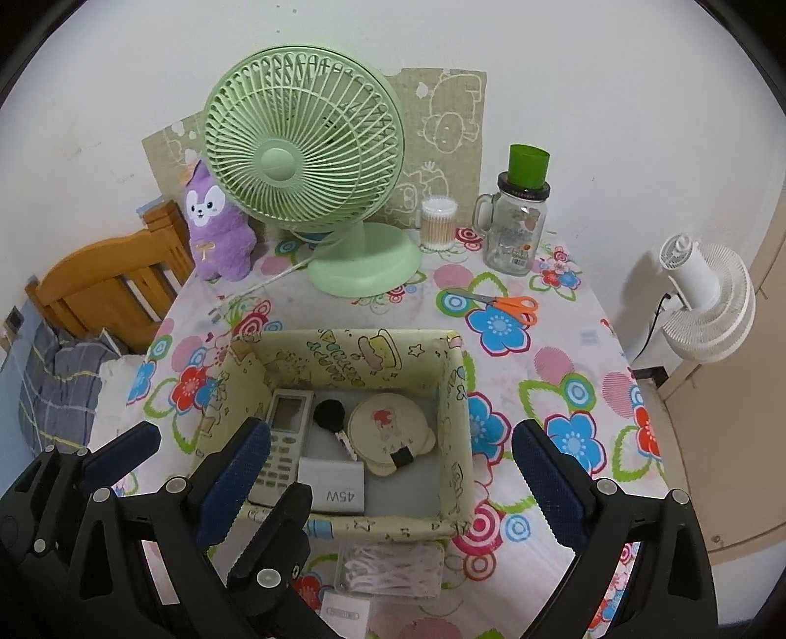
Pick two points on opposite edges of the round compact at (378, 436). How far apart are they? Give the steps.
True span ≈ 7.3 cm
Edge pixels: (354, 450), (422, 411)
Apparent span = sqrt((422 - 354)^2 + (450 - 411)^2) = 78 px
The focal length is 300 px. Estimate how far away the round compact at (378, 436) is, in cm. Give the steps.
Distance from the camera = focal length * true span / apparent span = 300 * 7.3 / 78 = 28.1 cm
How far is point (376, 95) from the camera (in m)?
0.186
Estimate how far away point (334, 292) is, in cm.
41.2
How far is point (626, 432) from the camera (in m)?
0.252
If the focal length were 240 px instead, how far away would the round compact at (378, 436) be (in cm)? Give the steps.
Distance from the camera = focal length * true span / apparent span = 240 * 7.3 / 78 = 22.5 cm
